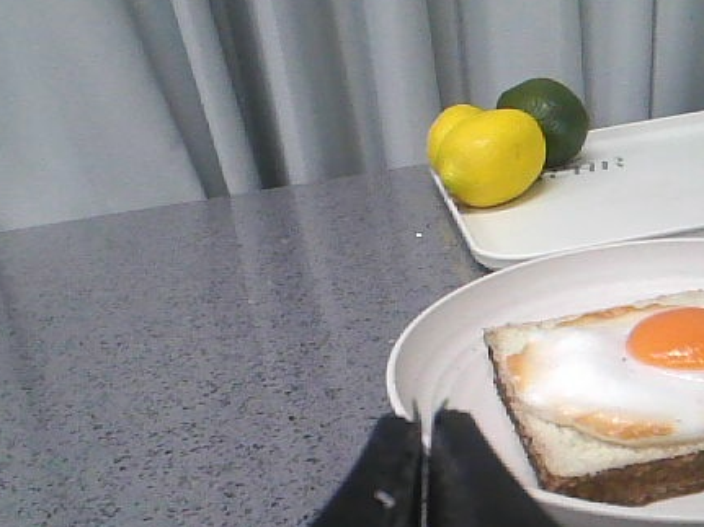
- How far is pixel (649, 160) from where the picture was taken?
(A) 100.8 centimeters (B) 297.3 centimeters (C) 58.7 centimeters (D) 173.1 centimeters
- C
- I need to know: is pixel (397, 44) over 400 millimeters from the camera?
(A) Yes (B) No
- A
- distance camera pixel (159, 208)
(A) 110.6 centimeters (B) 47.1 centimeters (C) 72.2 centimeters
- C
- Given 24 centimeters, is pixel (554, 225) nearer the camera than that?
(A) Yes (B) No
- B
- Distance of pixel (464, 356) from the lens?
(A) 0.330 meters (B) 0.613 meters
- A
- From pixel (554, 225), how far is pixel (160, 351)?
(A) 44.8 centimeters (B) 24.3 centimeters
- B
